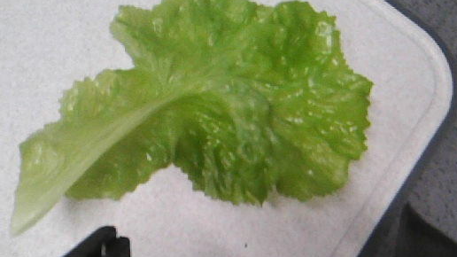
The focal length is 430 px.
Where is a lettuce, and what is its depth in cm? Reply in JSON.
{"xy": [242, 94], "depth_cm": 19.7}
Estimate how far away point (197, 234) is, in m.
0.200
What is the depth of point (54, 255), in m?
0.187
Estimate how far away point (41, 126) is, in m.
0.203
